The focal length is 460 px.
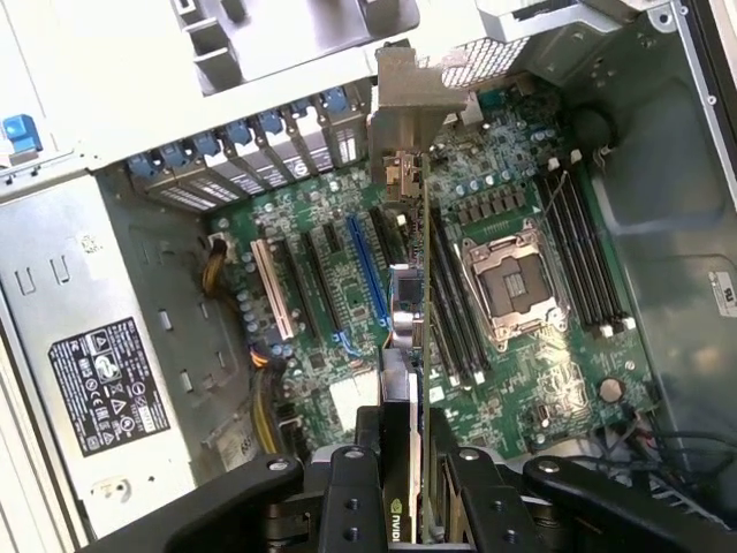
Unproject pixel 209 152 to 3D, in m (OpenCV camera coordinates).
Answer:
(-0.096, -0.077, 0.271)

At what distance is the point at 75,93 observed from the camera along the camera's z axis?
40.3cm

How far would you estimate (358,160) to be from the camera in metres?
0.39

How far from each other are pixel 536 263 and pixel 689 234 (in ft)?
0.38

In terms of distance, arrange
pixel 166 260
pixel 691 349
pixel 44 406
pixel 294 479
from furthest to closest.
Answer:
pixel 691 349 → pixel 166 260 → pixel 44 406 → pixel 294 479

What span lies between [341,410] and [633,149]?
304mm

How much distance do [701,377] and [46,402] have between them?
0.43 meters

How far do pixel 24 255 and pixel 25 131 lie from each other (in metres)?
0.07

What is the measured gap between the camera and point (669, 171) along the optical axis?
29.7 centimetres

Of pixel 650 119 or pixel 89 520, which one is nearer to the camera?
pixel 89 520

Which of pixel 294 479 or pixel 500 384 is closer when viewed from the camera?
pixel 294 479

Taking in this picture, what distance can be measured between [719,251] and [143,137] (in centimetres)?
34.2

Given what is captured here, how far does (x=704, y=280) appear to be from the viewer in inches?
11.77

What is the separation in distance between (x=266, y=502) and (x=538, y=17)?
27.7 cm

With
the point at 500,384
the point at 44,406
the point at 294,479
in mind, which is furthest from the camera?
the point at 500,384

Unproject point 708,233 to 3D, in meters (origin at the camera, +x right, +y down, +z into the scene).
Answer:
(0.212, -0.030, 0.280)

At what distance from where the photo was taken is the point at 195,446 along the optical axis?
25.8 cm

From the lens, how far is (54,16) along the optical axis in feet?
1.32

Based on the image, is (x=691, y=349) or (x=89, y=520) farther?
(x=691, y=349)

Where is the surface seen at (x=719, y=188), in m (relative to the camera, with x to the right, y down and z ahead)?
(0.200, -0.053, 0.258)

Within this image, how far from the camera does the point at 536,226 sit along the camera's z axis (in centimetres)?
38.7

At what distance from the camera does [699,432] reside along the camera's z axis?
1.170 feet

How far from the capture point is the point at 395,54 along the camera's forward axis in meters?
0.14
